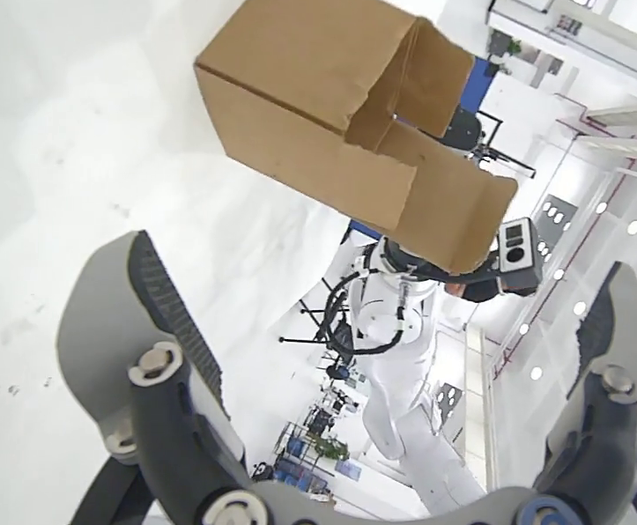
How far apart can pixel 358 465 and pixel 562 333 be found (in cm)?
412.8

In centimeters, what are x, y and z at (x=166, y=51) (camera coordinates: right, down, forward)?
(-6.4, -8.9, 18.5)

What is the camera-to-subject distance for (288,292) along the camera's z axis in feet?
2.020

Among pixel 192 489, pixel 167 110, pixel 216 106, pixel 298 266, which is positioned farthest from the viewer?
pixel 298 266

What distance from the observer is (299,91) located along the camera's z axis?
19.8 cm

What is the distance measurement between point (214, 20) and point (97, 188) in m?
0.093

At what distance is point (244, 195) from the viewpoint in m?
0.328

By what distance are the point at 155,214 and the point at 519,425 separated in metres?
8.142

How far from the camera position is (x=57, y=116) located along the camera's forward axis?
0.510 feet

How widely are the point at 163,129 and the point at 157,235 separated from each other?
6.4cm

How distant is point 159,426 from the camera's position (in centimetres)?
7.2

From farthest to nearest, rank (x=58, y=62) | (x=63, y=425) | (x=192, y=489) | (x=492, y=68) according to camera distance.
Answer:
(x=492, y=68), (x=63, y=425), (x=58, y=62), (x=192, y=489)

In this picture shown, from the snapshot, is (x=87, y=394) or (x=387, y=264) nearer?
(x=87, y=394)

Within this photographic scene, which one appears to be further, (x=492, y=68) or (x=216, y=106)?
(x=492, y=68)

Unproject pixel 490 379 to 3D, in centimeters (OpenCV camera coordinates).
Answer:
(325.9, 224.5, 770.8)

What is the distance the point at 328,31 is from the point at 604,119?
8224 mm

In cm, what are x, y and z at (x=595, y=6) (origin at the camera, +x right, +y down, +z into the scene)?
(371.6, -350.2, 498.9)

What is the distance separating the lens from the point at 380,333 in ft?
1.457

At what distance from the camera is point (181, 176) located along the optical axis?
0.796ft

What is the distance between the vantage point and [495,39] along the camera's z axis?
20.803 feet

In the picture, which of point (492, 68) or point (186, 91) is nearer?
point (186, 91)

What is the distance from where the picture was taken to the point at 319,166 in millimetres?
227

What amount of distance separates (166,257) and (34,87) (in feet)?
0.449
